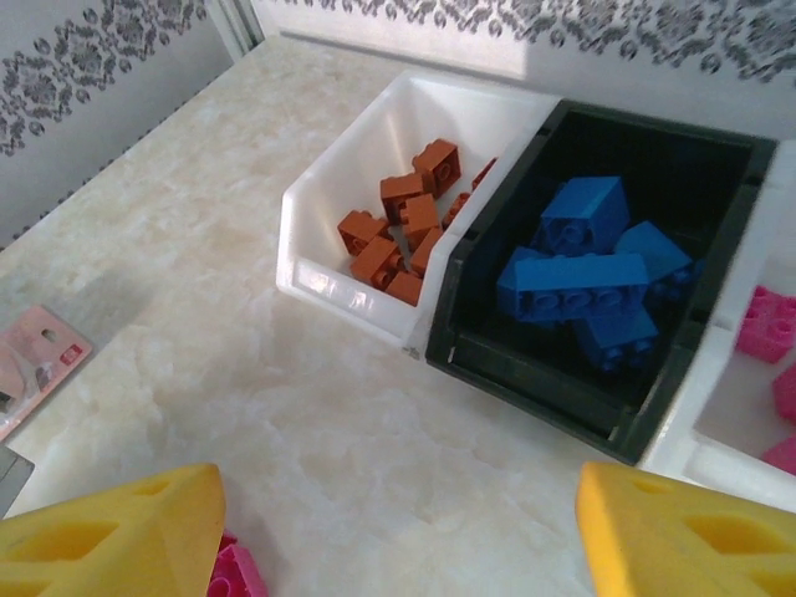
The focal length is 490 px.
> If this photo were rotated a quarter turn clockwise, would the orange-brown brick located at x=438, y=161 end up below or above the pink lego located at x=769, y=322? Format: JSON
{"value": "above"}
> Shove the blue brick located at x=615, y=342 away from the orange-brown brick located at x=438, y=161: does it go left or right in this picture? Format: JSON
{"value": "right"}
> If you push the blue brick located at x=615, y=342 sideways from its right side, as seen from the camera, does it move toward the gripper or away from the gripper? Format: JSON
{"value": "toward the gripper"}
